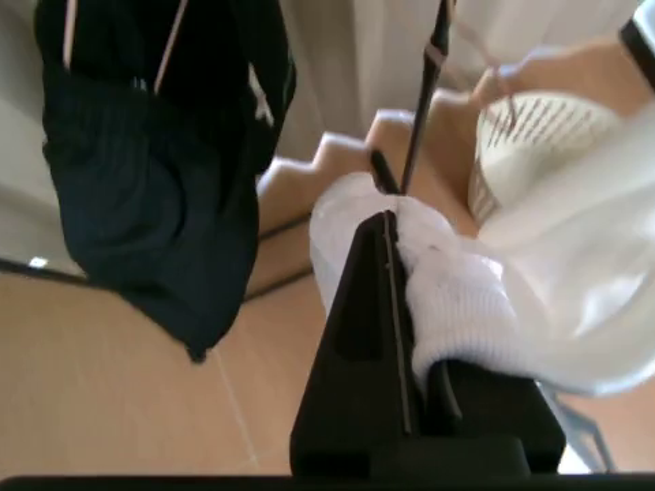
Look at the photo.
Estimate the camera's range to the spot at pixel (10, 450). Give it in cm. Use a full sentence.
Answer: The distance from the camera to the spot at pixel (10, 450) is 140.3 centimetres.
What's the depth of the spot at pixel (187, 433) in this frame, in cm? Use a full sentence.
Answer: Along the camera's viewing axis, the spot at pixel (187, 433) is 136.4 centimetres out.
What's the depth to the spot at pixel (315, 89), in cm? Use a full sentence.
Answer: From where the picture was taken, the spot at pixel (315, 89) is about 117.2 centimetres away.
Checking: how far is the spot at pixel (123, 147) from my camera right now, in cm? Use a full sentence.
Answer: From where the picture was taken, the spot at pixel (123, 147) is about 43.4 centimetres away.
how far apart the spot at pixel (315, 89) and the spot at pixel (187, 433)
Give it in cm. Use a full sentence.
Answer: In the real scene, the spot at pixel (315, 89) and the spot at pixel (187, 433) are separated by 104.9 centimetres, point to point.
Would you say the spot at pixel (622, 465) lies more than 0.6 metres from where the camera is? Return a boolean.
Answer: True
